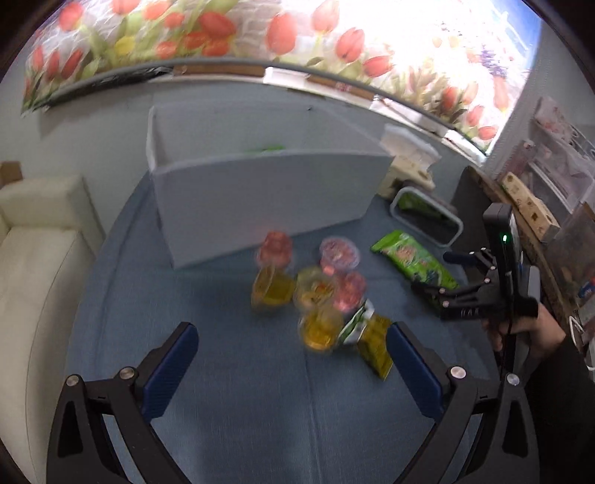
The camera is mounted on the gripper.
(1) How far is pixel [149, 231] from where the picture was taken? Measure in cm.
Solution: 24.3 centimeters.
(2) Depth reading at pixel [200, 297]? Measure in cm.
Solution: 21.2 centimeters.
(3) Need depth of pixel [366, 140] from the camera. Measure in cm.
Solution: 29.5 centimeters.
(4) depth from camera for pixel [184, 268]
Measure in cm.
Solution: 22.6 centimeters.
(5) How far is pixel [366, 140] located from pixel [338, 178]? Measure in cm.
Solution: 11.1 centimeters.
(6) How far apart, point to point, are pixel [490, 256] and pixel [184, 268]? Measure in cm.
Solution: 39.9 centimeters.
